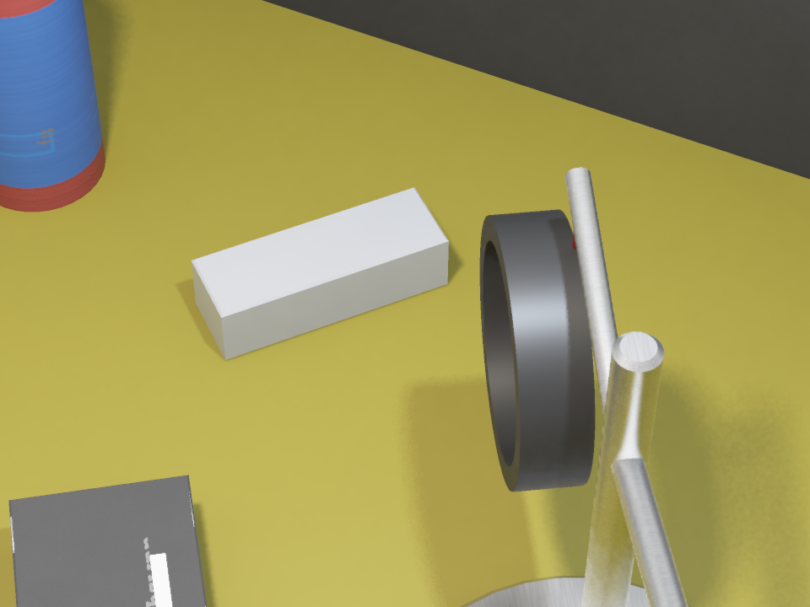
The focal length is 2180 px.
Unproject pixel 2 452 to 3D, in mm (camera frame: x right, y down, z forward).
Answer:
(-159, 59, 861)

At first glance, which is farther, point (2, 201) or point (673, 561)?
point (2, 201)

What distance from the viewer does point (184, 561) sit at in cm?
79.4

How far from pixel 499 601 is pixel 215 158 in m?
0.268

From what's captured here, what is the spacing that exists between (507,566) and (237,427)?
0.124 meters

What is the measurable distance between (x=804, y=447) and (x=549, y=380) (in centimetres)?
21.4

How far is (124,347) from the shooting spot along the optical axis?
0.895 meters

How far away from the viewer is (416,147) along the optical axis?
971mm

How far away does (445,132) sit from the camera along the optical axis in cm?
97.7

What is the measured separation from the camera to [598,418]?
2.862ft

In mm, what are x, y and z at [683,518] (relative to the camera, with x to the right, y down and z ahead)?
(107, 83, 841)

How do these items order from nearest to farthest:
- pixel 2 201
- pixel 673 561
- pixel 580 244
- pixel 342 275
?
pixel 673 561 < pixel 580 244 < pixel 342 275 < pixel 2 201

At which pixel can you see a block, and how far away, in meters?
[320,272], 0.884 meters

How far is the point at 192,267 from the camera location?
2.925 ft

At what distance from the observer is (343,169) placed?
3.155ft

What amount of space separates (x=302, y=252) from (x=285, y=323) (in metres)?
0.030

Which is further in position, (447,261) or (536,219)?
(447,261)

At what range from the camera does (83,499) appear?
81.2 centimetres
